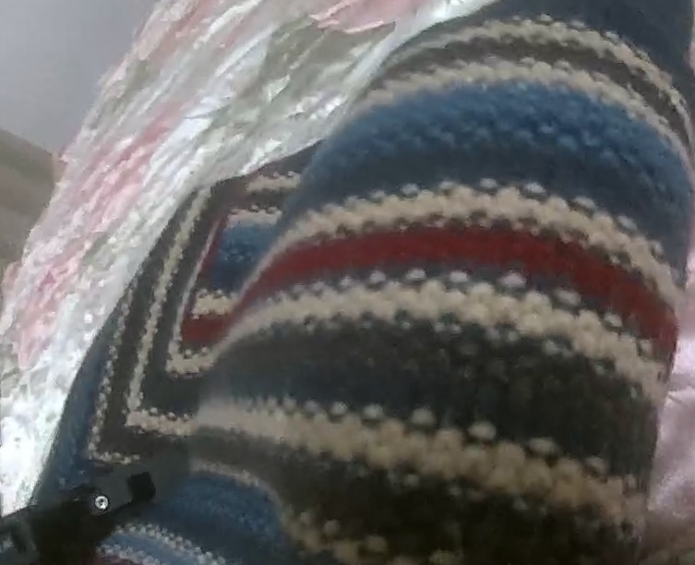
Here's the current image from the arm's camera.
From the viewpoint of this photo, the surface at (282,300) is 107 millimeters away.
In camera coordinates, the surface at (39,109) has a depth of 1530 millimeters.
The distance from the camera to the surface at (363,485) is 77 millimeters.
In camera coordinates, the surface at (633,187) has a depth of 86 millimeters.
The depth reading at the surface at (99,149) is 905 millimeters.
